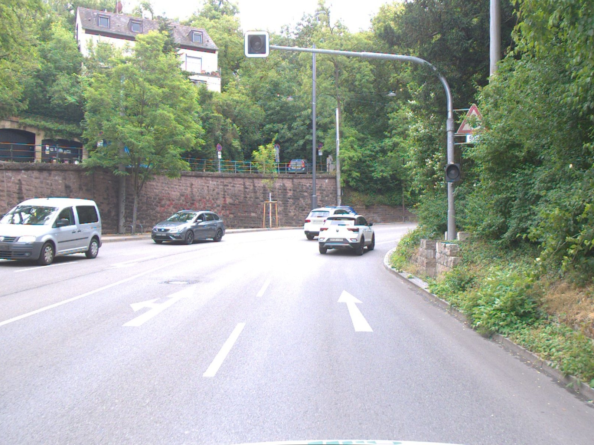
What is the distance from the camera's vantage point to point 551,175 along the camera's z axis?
362 inches

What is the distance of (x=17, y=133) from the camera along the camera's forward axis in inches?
1688

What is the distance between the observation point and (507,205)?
37.6ft

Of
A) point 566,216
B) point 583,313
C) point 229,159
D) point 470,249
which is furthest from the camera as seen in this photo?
point 229,159

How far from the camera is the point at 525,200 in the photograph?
10.4 meters

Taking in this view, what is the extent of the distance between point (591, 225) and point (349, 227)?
1618cm

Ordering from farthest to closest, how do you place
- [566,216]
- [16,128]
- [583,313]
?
[16,128] > [566,216] > [583,313]

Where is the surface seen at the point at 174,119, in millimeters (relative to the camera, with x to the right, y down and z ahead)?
(-6288, -5052, 31069)

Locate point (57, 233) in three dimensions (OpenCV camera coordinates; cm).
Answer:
(-676, 30, 1726)

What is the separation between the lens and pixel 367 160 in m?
53.3

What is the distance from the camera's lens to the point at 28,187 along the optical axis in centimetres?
2884

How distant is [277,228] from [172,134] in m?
9.43

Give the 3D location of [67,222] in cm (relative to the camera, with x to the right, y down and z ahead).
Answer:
(-664, 0, 1770)

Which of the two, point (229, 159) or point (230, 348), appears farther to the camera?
point (229, 159)

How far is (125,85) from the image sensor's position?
32.4 m

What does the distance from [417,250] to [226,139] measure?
38.8 metres

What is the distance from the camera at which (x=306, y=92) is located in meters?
52.2

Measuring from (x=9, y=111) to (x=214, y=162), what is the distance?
19.6 metres

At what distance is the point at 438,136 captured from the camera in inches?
707

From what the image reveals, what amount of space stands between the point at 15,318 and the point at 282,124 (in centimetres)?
5494

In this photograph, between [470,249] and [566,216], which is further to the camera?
[470,249]

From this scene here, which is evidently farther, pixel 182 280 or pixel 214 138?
pixel 214 138

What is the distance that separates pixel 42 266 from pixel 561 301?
13.7m
